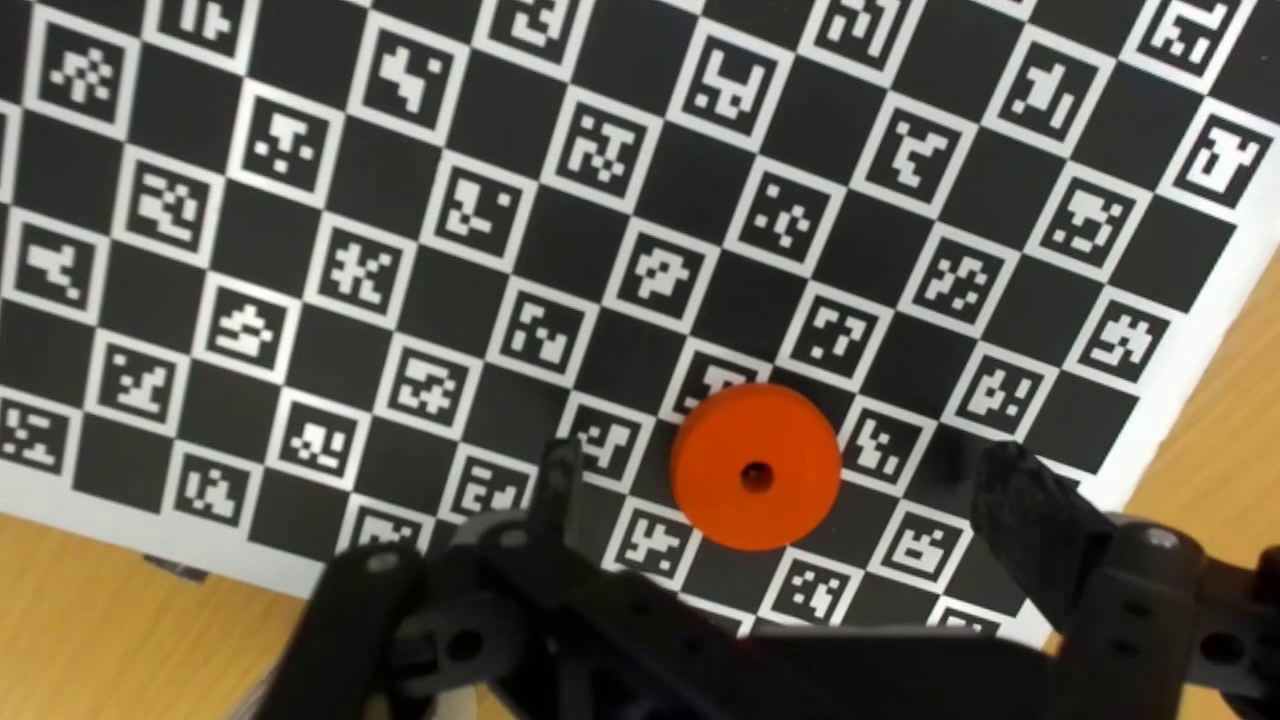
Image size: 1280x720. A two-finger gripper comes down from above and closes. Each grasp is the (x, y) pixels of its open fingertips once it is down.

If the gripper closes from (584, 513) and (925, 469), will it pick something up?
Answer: Yes

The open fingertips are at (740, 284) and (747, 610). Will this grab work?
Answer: Yes

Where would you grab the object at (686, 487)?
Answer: [[627, 502], [878, 411]]

